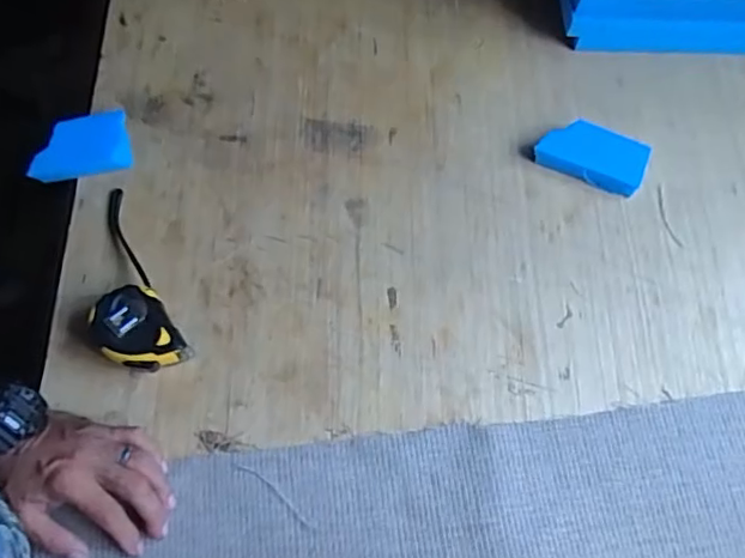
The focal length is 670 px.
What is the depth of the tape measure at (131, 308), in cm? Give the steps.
Endpoints: (111, 190), (187, 360)
Real size: about 17.7 cm
Apparent size = sqrt((187 - 111)^2 + (360 - 190)^2) = 186 px
Distance = focal length * real size / apparent size = 670 * 17.7 / 186 = 63.8 cm
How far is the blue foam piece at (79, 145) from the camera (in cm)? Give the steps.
Endpoints: (26, 173), (132, 152)
Real size: about 11.2 cm
Apparent size = sqrt((132 - 26)^2 + (173 - 152)^2) = 108 px
Distance = focal length * real size / apparent size = 670 * 11.2 / 108 = 69.5 cm
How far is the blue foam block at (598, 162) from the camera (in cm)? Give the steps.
Endpoints: (541, 136), (644, 177)
Real size: about 11.9 cm
Apparent size = sqrt((644 - 541)^2 + (177 - 136)^2) = 111 px
Distance = focal length * real size / apparent size = 670 * 11.9 / 111 = 71.8 cm
